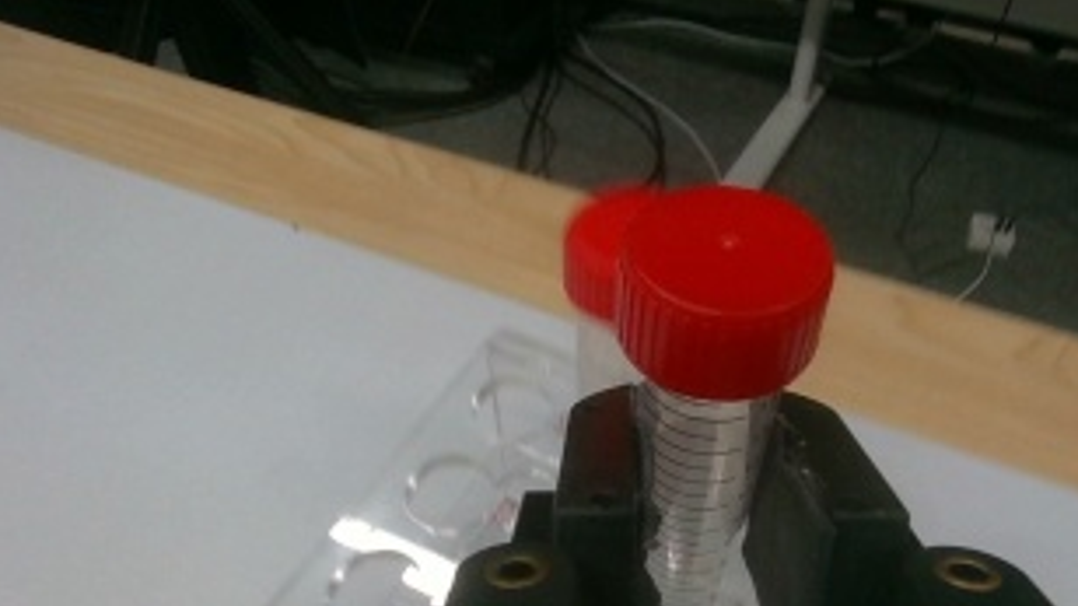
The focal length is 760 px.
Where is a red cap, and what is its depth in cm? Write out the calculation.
Position in the image: (729, 257)
Opposite edges: (619, 283), (825, 303)
Size in pixels = √((825 - 619)² + (303 - 283)²) = 207 px
Real size ≈ 1.8 cm
Depth = focal length × real size / size in pixels = 760 × 1.8 / 207 = 6.6 cm
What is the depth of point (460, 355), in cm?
26.8
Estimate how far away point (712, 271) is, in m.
0.07
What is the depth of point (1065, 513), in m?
0.23
